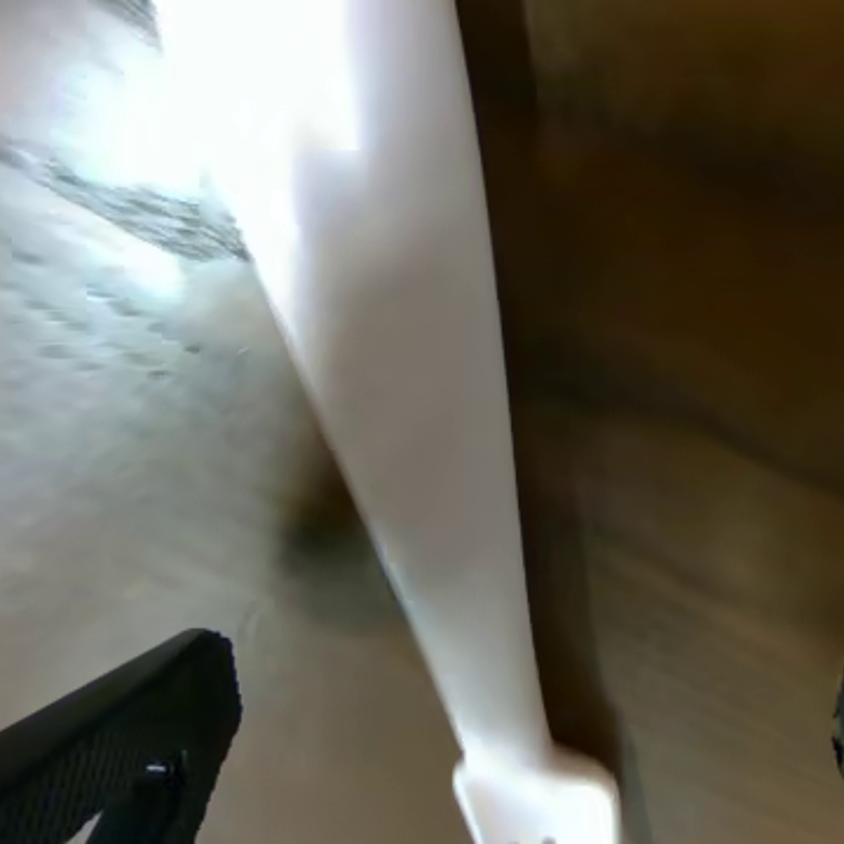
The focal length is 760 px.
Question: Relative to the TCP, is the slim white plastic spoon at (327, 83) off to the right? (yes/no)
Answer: No.

